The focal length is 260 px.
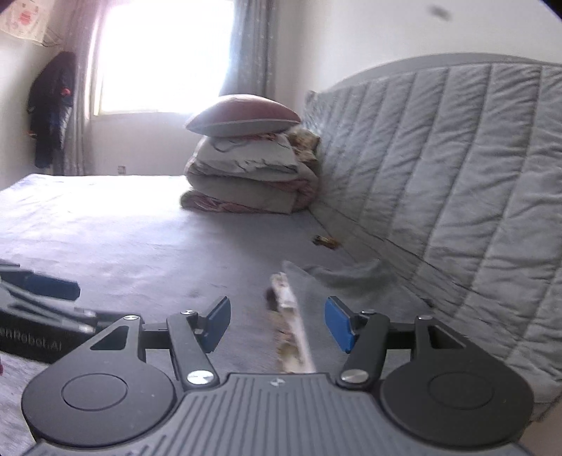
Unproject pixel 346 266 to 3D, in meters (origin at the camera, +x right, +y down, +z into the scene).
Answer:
(0.186, 0.078, 0.677)

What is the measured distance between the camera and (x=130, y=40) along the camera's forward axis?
1888mm

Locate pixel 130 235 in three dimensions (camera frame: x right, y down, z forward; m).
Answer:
(-0.460, -0.006, 0.731)

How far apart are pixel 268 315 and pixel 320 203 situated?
651mm

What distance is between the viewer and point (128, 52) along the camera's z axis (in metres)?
1.95

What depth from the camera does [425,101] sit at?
0.55 metres

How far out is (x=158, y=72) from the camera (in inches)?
85.37

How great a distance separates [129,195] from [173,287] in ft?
2.76

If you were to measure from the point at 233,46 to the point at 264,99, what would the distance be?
1761 mm

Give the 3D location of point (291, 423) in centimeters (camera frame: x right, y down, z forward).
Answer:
(0.3, 3.7, 4.2)

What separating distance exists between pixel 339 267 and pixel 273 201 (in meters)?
0.46

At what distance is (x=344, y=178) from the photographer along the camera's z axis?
0.89 meters

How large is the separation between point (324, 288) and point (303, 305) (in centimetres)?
6.0

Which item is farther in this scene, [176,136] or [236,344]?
[176,136]

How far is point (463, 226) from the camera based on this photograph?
0.40m

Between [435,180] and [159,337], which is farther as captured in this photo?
[435,180]

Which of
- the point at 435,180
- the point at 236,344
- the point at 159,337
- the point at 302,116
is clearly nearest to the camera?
the point at 159,337

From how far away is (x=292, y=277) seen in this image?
0.43 m

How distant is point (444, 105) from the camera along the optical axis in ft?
1.57

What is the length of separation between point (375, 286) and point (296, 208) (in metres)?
0.68

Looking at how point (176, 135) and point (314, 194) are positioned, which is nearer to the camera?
point (314, 194)

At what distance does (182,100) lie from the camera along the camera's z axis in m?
2.39

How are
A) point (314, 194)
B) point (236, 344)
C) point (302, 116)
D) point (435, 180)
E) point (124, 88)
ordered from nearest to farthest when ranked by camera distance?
point (236, 344), point (435, 180), point (314, 194), point (302, 116), point (124, 88)
